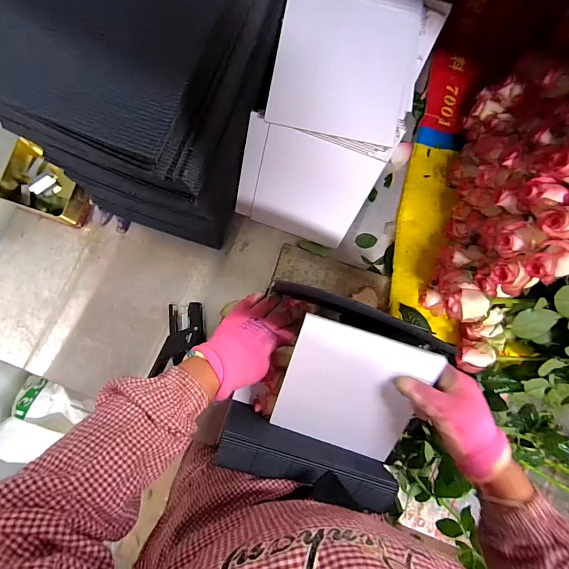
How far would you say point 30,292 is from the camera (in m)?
0.526

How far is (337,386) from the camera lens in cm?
40.8

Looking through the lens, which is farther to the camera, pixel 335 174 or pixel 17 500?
pixel 335 174

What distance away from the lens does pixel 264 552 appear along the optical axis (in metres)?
0.198

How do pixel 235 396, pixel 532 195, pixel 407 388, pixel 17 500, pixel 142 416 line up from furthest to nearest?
pixel 235 396
pixel 532 195
pixel 407 388
pixel 142 416
pixel 17 500

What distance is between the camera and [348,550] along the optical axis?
7.73 inches

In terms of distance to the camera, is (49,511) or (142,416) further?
(142,416)

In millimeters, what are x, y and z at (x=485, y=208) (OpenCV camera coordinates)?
(311, -117, 519)

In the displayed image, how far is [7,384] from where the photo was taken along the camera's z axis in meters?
0.688

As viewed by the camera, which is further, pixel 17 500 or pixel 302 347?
pixel 302 347

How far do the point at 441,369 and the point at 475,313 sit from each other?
0.129 meters

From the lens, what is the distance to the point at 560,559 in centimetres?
29.3

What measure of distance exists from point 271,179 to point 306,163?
6.1 centimetres

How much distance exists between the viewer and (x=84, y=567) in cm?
22.4

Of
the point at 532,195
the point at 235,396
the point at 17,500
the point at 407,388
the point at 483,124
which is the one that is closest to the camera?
the point at 17,500

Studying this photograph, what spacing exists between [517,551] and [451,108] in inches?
25.95

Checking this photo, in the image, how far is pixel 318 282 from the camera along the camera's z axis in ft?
1.801

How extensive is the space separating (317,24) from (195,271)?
383mm

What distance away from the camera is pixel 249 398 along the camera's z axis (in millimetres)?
505

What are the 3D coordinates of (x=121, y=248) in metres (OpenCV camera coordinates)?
(-0.274, -0.060, 0.552)

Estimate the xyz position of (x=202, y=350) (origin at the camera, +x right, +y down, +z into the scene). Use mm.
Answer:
(-96, 77, 385)

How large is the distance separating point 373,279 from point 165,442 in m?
0.396

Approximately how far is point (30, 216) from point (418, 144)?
676 mm
